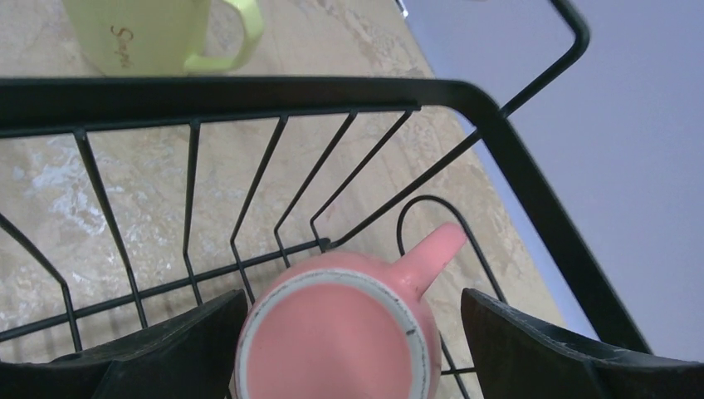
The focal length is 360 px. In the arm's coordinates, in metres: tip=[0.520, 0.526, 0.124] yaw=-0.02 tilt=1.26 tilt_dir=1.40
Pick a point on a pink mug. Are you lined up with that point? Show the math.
Pink mug: at (340, 337)
Spot straight below the gripper: (352, 293)
Offset right in the picture ~ -0.019 m
Offset up in the picture ~ -0.021 m
Picture right, in the arm's axes = (cos(yaw), sin(yaw)) = (cos(-0.02), sin(-0.02)) = (1.000, -0.020)
Picture up, in the arm's axes = (-sin(yaw), cos(yaw)) = (0.020, 1.000)
Move = offset right * picture right + offset up * picture up = -0.019 * (1.000, -0.020) + (-0.021) * (0.020, 1.000) = (-0.019, -0.021) m
Target = tip + move = (0.520, 0.526) + (-0.019, -0.021) = (0.501, 0.505) m
Length of the move = sqrt((-0.019)**2 + (-0.021)**2) = 0.028 m
Lined up (within 0.02 m)? 0.028 >= 0.02, so no
